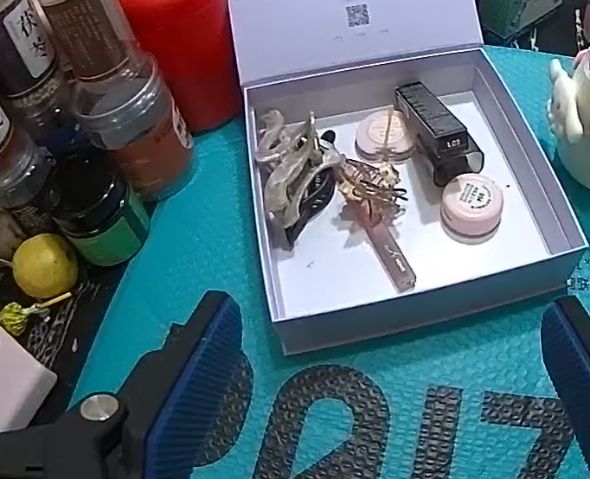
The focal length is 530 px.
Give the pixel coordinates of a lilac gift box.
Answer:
(554,182)

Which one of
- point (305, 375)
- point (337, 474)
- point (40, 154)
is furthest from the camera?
point (40, 154)

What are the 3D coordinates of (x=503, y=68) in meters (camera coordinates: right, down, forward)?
(0.209, -0.170, 0.484)

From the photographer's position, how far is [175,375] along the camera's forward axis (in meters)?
0.095

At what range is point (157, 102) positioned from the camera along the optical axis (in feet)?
1.345

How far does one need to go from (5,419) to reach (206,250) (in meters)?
0.222

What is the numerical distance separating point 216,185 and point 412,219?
0.575 feet

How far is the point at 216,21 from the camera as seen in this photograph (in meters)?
0.426

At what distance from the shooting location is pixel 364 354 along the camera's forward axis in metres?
0.373

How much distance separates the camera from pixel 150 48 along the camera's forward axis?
415 millimetres

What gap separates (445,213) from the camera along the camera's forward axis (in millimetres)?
405

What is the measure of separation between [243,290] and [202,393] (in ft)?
1.034

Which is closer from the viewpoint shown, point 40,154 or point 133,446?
point 133,446

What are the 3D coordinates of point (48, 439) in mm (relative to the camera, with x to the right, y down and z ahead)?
(-42, 34, 78)

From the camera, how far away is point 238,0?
431mm

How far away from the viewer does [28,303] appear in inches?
16.79

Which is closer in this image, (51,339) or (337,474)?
(337,474)

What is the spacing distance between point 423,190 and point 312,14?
18.1 cm
